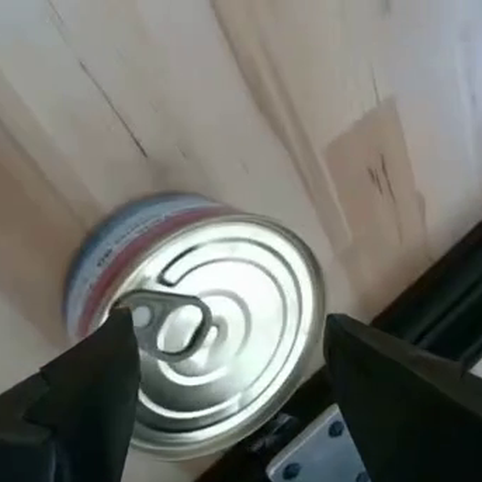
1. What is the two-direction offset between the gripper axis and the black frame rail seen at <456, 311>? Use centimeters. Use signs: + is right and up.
(13.3, -6.2)
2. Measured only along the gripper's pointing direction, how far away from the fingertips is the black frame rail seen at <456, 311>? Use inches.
5.1
